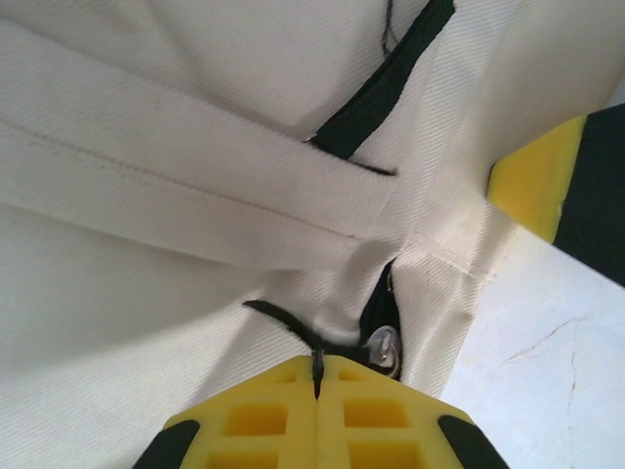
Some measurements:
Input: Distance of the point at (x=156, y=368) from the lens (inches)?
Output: Around 4.8 in
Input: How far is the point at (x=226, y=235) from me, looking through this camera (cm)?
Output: Around 11.2 cm
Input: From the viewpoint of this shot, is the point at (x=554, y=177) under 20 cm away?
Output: Yes
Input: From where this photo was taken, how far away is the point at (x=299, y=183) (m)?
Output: Around 0.112 m
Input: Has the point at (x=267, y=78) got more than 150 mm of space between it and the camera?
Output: No
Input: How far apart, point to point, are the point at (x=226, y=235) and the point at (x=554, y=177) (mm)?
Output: Around 93 mm
